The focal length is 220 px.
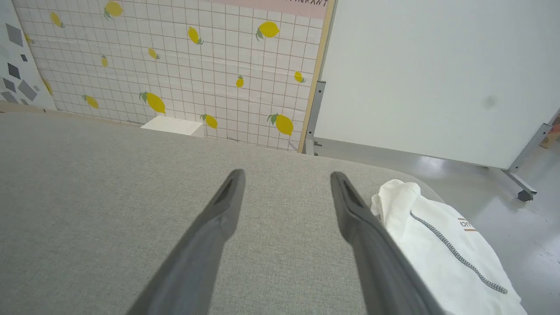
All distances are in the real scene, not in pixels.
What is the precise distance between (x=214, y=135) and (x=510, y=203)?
1495 millimetres

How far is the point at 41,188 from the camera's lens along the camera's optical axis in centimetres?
29.4

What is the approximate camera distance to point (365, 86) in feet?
3.195

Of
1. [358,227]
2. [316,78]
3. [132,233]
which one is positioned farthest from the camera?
[316,78]

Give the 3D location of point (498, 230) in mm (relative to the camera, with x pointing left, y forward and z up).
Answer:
(-920, 866, -307)

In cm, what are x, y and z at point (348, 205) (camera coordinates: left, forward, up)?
(-2.7, 8.6, -1.9)

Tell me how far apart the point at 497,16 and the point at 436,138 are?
535 millimetres

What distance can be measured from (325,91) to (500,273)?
2.873ft

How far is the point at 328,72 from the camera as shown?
3.147 ft

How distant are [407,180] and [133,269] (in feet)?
1.628

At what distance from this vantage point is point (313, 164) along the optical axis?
44.6 centimetres

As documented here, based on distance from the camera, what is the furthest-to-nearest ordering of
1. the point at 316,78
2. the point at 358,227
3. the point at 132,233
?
1. the point at 316,78
2. the point at 132,233
3. the point at 358,227

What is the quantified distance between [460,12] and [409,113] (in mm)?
425

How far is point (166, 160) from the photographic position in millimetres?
380

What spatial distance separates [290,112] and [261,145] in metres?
0.215

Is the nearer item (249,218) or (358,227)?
(358,227)

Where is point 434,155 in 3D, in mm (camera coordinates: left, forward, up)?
(-813, 1121, 6)

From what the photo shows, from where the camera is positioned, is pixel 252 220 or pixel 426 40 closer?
pixel 252 220

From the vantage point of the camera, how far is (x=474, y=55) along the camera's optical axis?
0.853 meters

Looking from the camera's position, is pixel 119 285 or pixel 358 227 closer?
pixel 358 227

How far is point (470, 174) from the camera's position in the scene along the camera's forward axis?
1198mm

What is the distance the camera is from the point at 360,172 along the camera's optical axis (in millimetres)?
448

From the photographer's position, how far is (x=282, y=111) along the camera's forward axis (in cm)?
93.0
